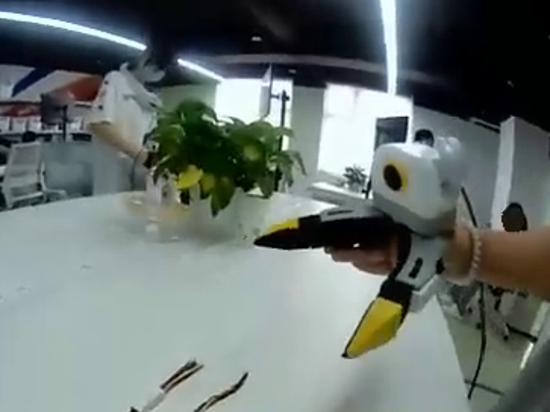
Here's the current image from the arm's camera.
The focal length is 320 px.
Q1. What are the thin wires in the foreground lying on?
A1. The wires are lying on the white table.

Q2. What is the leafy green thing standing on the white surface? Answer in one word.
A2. Plant

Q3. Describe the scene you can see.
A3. You are looking across a large white table in an office-like room with bright windows and strip lights on a dark ceiling. A leafy plant stands on the table, and some thin wires lie near the front. On the right, a hand holds a white and black gripper with yellow-tipped fingers, and a person in a light shirt stands in the background.

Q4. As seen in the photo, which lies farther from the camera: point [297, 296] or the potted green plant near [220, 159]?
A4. potted green plant near [220, 159]

